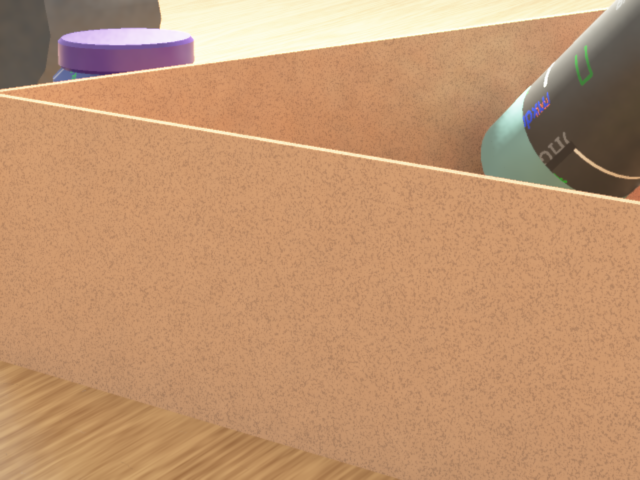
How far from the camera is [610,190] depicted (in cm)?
119.4

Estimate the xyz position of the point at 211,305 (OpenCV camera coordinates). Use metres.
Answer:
(-0.043, 0.026, 0.944)

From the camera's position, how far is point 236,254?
928mm

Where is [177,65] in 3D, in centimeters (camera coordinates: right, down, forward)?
(-7.1, -8.6, 116.6)

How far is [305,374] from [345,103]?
0.306 meters

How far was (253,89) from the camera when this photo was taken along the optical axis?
3.754 feet

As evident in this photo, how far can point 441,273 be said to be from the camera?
850mm

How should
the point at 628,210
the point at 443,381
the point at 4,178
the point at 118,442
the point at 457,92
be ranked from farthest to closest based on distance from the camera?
the point at 457,92 → the point at 4,178 → the point at 118,442 → the point at 443,381 → the point at 628,210

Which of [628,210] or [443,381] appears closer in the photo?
[628,210]

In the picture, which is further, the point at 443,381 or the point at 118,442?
the point at 118,442

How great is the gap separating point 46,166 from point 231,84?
153 mm

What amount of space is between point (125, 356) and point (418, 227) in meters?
0.185

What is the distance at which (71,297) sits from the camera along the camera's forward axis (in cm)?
100.8

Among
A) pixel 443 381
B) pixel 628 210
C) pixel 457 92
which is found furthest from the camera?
pixel 457 92

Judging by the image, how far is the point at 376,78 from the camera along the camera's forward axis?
3.950 ft

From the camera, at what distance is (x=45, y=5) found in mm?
1363

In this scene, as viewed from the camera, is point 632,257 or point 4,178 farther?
point 4,178

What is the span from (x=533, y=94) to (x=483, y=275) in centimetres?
37.8

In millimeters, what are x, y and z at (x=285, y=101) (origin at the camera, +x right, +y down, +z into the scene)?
(-17, -68, 1161)

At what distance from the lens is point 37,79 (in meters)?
1.376

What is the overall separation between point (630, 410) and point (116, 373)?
27.5cm

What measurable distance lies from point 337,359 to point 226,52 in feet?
3.896

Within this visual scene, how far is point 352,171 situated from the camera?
2.870 feet
